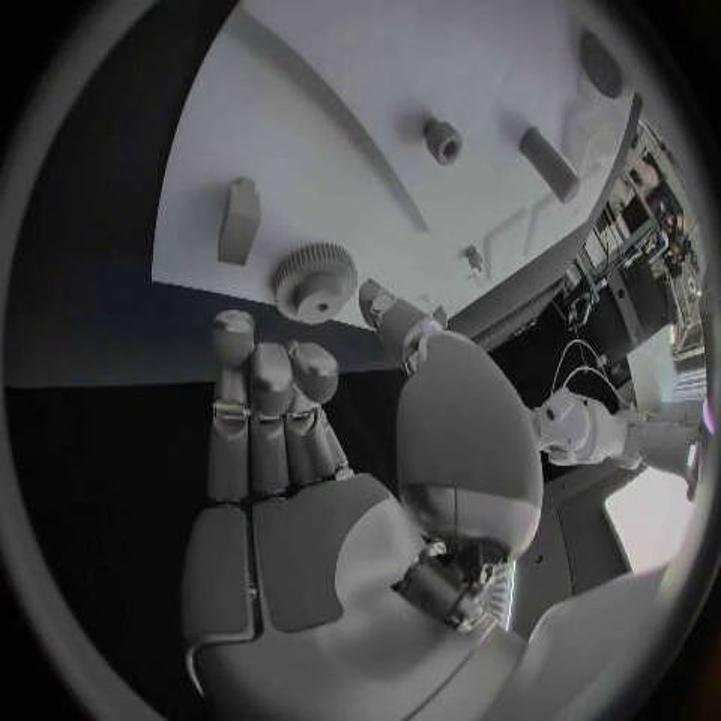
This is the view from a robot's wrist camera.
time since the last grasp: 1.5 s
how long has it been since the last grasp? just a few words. 1.5 s
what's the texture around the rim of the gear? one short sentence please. it has a row of fine ridged teeth.
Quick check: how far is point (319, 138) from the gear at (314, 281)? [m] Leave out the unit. 0.066
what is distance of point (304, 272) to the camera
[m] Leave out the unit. 0.117
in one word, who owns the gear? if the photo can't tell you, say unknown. unknown
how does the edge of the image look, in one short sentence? it's dark and rounded, like a view through a fisheye lens.
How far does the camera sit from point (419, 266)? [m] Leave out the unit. 0.173
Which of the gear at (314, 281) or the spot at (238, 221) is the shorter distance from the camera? spot at (238, 221)
